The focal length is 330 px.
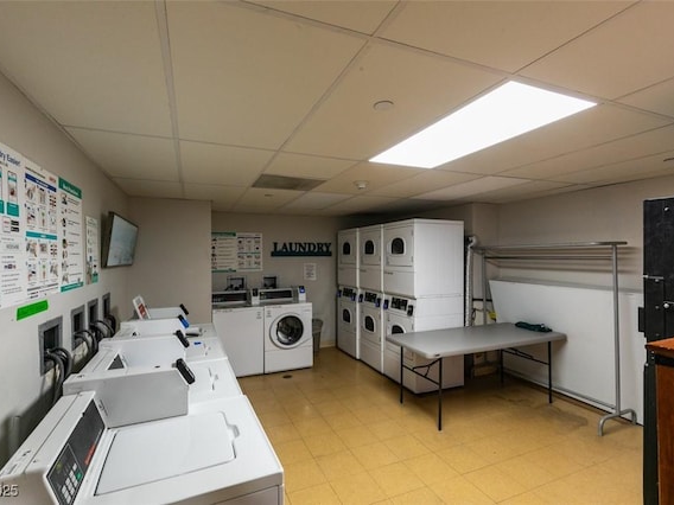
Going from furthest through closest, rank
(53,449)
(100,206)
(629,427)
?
(629,427)
(100,206)
(53,449)

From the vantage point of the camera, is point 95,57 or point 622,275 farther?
point 622,275

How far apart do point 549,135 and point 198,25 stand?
1.90 metres

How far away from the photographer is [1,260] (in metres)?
1.15

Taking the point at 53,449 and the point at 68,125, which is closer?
the point at 53,449

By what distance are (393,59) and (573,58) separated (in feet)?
2.06

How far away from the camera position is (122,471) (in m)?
1.11

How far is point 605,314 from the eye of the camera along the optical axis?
10.9 ft

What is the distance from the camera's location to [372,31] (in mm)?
1013

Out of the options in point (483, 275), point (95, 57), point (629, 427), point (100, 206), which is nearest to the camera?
point (95, 57)

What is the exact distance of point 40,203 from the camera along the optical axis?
146 cm

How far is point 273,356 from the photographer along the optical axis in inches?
179

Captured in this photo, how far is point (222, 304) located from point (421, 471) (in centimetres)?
321

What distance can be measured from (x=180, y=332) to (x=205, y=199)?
216 centimetres

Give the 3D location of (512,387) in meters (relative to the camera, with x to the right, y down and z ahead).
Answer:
(2.09, 1.61, 4.04)

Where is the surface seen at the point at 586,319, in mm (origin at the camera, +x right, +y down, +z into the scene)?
(2554, 687, 3474)

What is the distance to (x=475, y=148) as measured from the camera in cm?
220

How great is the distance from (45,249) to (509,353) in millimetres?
4752

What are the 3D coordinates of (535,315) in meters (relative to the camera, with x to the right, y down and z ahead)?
(2.29, 0.73, 3.91)

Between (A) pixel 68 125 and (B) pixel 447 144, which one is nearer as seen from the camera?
(A) pixel 68 125

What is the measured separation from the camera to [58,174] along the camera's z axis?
1.71 m

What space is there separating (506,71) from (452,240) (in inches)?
120

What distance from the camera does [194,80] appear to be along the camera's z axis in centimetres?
128
